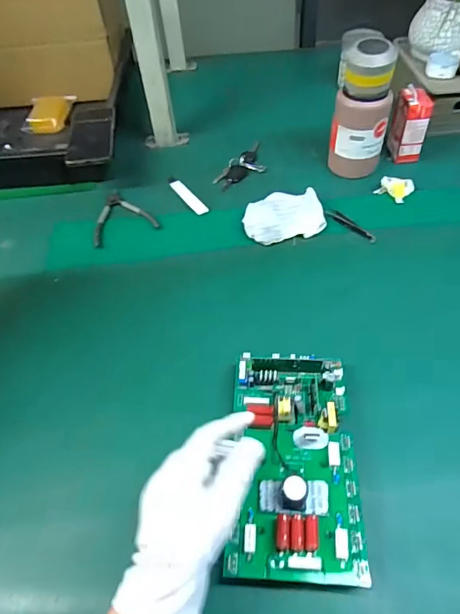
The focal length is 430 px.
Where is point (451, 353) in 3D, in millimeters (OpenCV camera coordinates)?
(273, 57, 525)

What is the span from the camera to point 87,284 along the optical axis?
0.637 meters

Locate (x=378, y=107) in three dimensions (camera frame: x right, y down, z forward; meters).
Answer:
(0.232, -0.313, 0.667)

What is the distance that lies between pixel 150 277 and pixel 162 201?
178 mm

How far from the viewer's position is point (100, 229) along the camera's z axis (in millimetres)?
707

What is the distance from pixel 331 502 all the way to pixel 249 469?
0.109 m

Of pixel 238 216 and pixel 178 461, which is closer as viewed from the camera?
pixel 178 461

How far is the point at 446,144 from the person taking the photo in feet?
2.604

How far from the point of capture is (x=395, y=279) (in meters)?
0.596

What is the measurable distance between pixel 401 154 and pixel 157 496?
705 millimetres

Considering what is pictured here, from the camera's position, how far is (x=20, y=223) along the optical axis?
732mm

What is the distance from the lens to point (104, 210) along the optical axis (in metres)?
0.739

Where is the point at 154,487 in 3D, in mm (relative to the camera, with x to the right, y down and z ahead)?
(-62, 148, 349)

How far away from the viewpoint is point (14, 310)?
609 mm

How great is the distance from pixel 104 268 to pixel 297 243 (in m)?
0.299

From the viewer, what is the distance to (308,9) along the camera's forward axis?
106.9 cm

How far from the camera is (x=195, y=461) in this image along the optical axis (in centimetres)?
35.2

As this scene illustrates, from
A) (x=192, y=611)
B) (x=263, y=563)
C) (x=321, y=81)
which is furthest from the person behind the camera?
(x=321, y=81)

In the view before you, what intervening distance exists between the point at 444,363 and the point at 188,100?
0.808 meters

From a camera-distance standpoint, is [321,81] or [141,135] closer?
[141,135]

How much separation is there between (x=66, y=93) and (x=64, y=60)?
6.8cm

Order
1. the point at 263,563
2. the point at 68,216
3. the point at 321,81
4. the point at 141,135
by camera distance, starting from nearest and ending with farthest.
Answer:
the point at 263,563, the point at 68,216, the point at 141,135, the point at 321,81
